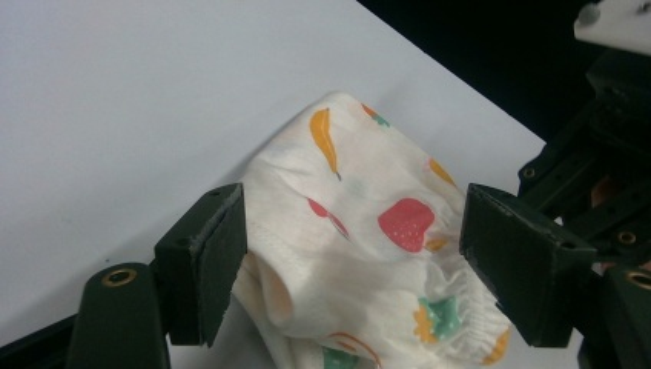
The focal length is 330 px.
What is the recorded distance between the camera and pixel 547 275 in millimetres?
69

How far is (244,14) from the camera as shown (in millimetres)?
266

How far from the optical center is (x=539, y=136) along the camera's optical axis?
42.1 cm

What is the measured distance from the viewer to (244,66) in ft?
0.726

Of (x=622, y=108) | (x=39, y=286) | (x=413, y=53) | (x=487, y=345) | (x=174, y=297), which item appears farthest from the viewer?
(x=413, y=53)

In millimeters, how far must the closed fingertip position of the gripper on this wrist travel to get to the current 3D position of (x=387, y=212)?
65

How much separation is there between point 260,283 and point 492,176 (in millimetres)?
232

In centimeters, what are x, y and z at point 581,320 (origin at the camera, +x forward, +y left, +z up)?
(6.7, -5.3, -2.8)

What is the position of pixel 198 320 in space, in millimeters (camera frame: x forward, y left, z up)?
(63, 24, -26)

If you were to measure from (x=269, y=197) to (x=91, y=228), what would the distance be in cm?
6.6

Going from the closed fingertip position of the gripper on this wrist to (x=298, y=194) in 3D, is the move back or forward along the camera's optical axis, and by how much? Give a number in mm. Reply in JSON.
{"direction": "forward", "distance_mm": 22}

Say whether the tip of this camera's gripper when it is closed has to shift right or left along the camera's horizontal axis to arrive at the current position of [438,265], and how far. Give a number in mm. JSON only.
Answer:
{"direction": "right", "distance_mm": 41}

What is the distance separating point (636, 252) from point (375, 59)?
0.253m

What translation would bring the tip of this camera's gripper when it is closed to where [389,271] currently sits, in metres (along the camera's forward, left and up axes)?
(0.013, -0.014, -0.026)

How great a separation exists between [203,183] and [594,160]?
0.596 feet

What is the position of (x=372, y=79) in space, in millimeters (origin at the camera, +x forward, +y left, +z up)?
(292, -43, 92)

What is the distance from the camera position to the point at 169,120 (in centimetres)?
16.5

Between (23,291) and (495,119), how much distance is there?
392 millimetres

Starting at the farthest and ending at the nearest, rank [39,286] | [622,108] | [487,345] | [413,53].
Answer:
1. [413,53]
2. [622,108]
3. [487,345]
4. [39,286]

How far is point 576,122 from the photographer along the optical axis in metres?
0.165

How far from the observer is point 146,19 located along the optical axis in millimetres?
210

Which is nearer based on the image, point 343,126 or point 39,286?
point 39,286

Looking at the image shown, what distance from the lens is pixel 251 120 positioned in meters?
0.191

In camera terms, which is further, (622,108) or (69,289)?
(622,108)

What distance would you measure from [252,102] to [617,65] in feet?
0.587

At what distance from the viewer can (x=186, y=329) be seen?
0.210 feet

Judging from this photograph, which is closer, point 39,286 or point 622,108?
point 39,286
